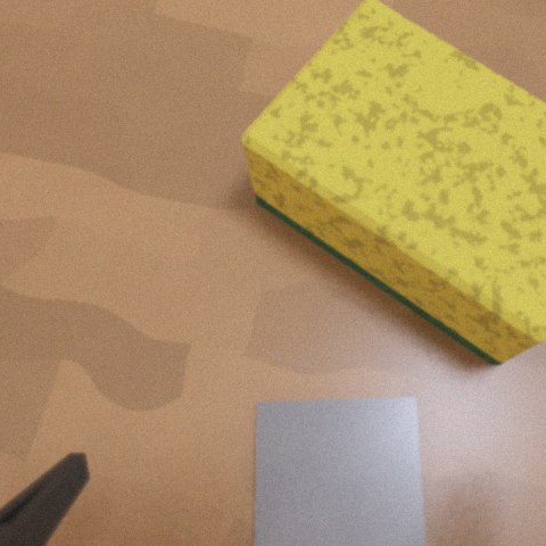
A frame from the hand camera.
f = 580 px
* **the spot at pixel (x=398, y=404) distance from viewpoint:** 17.2 centimeters
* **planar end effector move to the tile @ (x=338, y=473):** 0.9 centimeters left and 3.9 centimeters down
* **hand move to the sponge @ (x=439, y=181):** 1.8 centimeters right, 4.2 centimeters up and 6.4 centimeters forward
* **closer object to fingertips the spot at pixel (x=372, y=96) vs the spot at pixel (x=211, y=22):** the spot at pixel (x=372, y=96)
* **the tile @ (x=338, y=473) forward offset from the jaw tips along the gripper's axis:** 5.1 centimeters
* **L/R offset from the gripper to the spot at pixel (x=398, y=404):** 0.9 centimeters right
